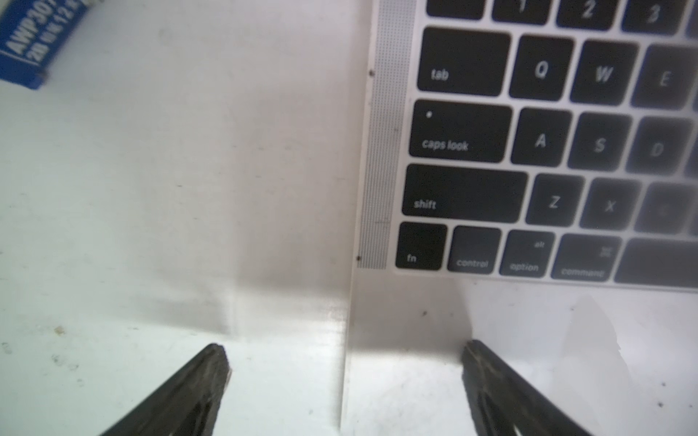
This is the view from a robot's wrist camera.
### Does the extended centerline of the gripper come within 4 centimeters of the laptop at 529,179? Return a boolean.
false

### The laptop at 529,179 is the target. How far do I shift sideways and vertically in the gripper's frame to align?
right 62 millimeters, then up 61 millimeters

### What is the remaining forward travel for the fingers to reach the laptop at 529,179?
around 16 millimeters

